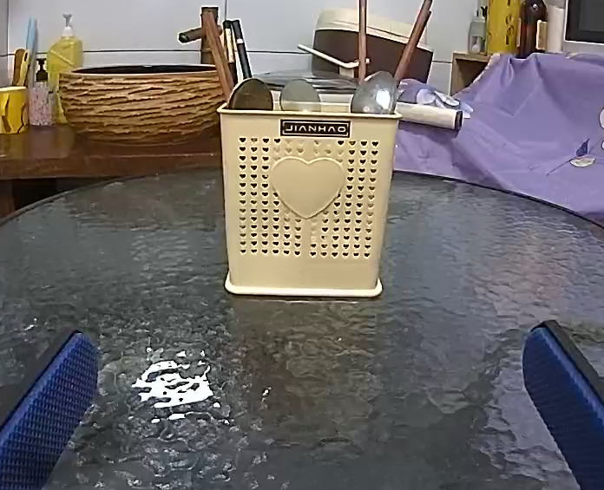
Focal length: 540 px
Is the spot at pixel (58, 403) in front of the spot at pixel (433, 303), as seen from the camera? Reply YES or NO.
YES

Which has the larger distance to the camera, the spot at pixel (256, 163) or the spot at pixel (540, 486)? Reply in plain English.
The spot at pixel (256, 163) is further away.

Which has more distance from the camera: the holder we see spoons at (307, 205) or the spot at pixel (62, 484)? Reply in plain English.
The farther one is the holder we see spoons at (307, 205).

